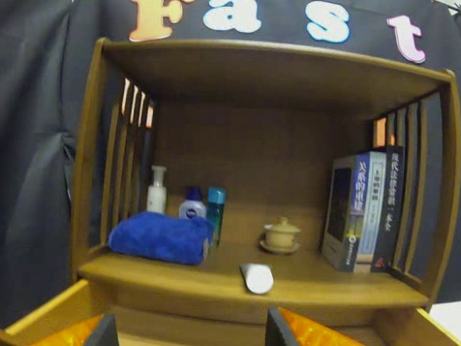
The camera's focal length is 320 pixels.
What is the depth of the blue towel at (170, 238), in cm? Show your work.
Physical size ≈ 17.1 cm
Edge pixels: (113, 232), (205, 242)
Size in pixels = sqrt((205 - 113)^2 + (242 - 232)^2) = 93 px
Distance = focal length * physical size / size in pixels = 320 * 17.1 / 93 = 58.8 cm
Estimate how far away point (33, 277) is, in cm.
108.9
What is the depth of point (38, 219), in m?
1.130
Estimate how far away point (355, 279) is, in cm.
50.1
